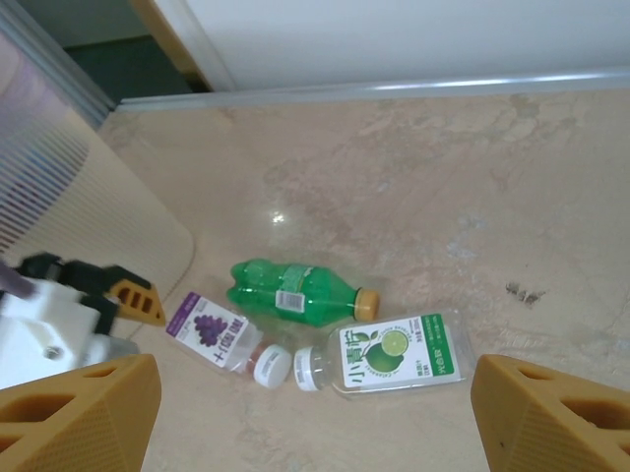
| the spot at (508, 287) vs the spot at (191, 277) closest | the spot at (508, 287) |
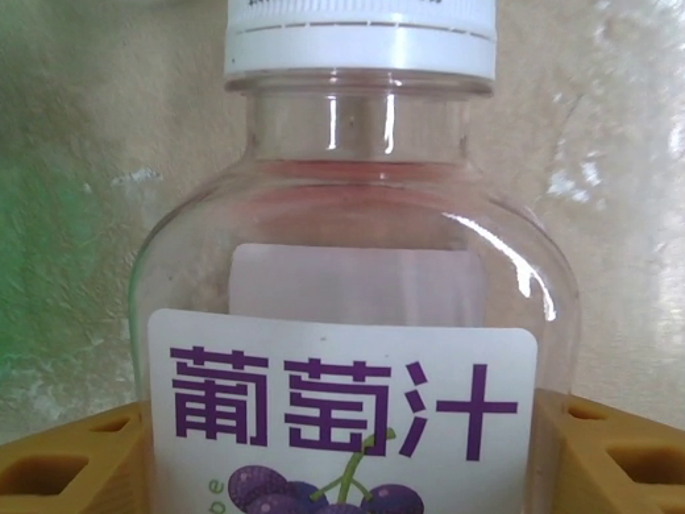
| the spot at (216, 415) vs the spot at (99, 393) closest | the spot at (216, 415) |
